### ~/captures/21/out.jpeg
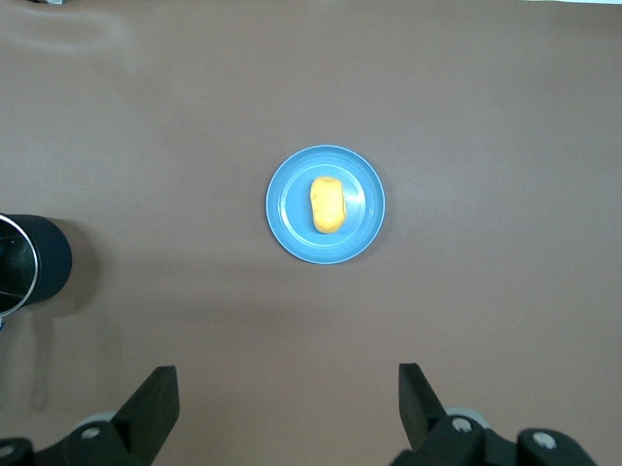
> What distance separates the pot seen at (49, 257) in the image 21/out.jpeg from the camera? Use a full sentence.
The z-distance from the camera to the pot seen at (49, 257) in the image 21/out.jpeg is 611 mm.
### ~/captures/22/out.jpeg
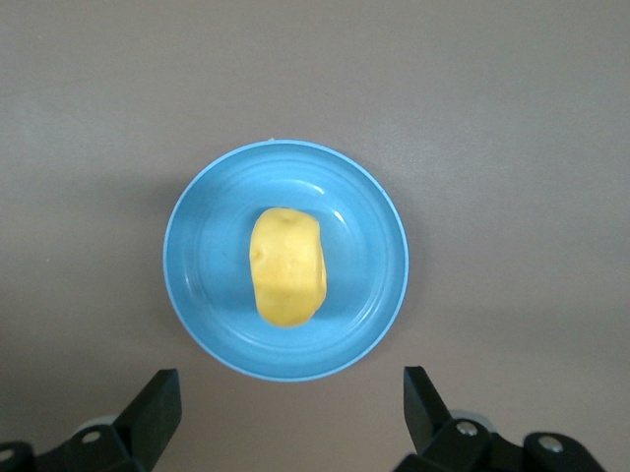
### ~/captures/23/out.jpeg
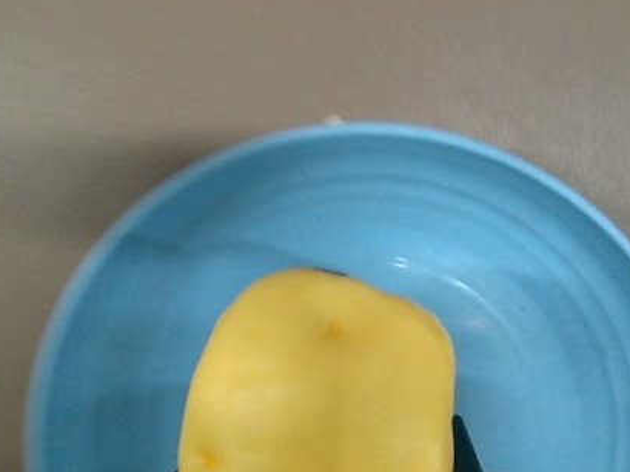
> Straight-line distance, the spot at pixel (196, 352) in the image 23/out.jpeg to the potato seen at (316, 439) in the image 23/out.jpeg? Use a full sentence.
From the spot at pixel (196, 352) in the image 23/out.jpeg to the potato seen at (316, 439) in the image 23/out.jpeg it is 89 mm.
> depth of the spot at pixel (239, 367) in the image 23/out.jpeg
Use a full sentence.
Looking through the camera, the spot at pixel (239, 367) in the image 23/out.jpeg is about 122 mm away.
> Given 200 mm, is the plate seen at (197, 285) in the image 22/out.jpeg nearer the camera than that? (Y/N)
N.
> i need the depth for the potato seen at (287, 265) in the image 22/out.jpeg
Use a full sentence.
In camera coordinates, the potato seen at (287, 265) in the image 22/out.jpeg has a depth of 275 mm.
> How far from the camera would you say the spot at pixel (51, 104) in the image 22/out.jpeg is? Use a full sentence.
The z-distance from the camera to the spot at pixel (51, 104) in the image 22/out.jpeg is 318 mm.
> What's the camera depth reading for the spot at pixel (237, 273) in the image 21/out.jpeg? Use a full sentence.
Relative to the camera, the spot at pixel (237, 273) in the image 21/out.jpeg sits at a depth of 658 mm.
